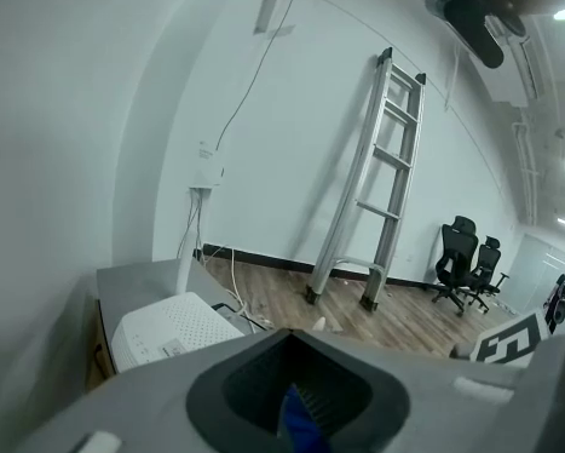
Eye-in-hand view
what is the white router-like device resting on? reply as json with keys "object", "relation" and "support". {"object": "white router-like device", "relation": "on", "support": "grey table"}
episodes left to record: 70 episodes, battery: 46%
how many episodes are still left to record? there are 70 episodes left to record.
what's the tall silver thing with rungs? a ladder
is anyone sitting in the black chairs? no, they're empty
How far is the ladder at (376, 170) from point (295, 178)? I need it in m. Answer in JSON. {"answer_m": 0.697}
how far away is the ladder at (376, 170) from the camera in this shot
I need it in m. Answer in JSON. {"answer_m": 1.342}
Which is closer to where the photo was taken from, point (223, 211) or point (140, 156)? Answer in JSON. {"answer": "point (140, 156)"}
